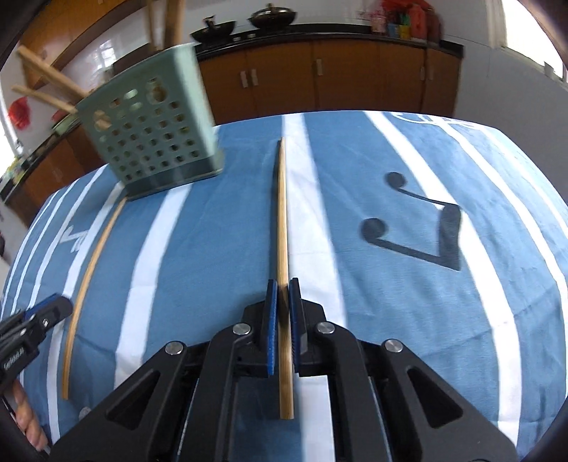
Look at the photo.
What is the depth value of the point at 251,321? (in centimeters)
8.4 cm
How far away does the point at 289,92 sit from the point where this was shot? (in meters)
1.088 m
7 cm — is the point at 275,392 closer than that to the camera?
nope
